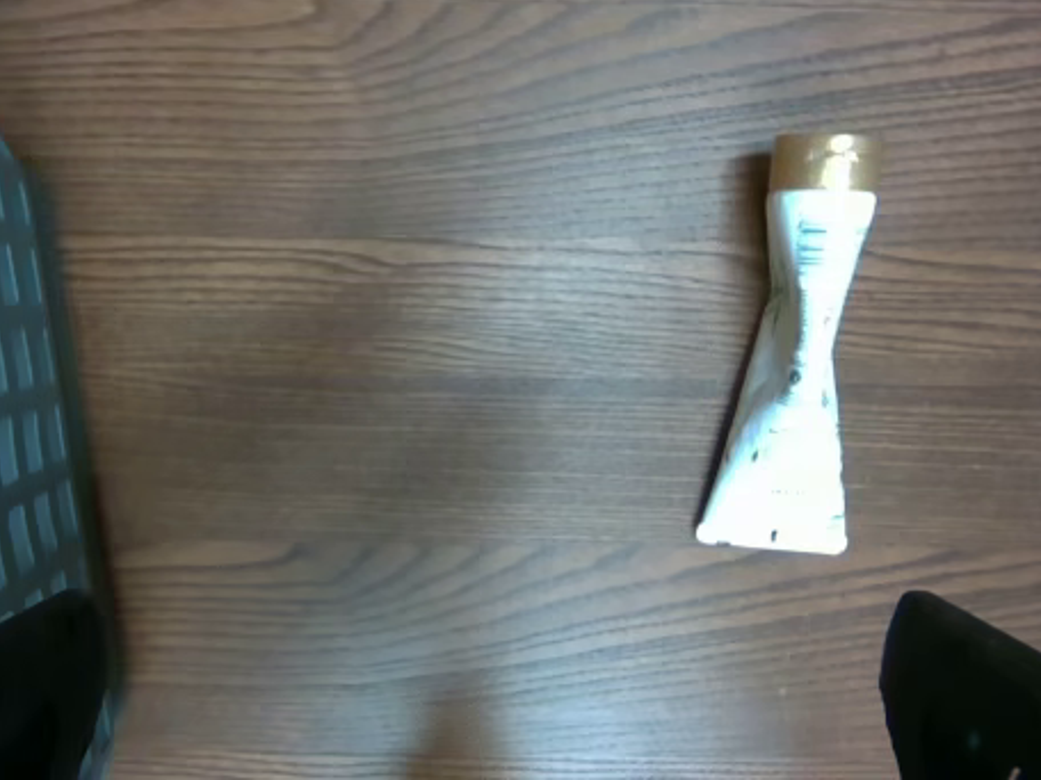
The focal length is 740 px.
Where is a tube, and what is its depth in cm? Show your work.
Pixel: (777, 502)
Endpoints: (770, 549), (807, 135)
Apparent size = √((807 - 770)² + (549 - 135)²) = 416 px
Real size ≈ 20.5 cm
Distance = focal length × real size / apparent size = 740 × 20.5 / 416 = 36.5 cm
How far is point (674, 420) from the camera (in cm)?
39.6
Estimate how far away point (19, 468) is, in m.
0.310
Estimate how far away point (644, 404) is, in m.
0.396
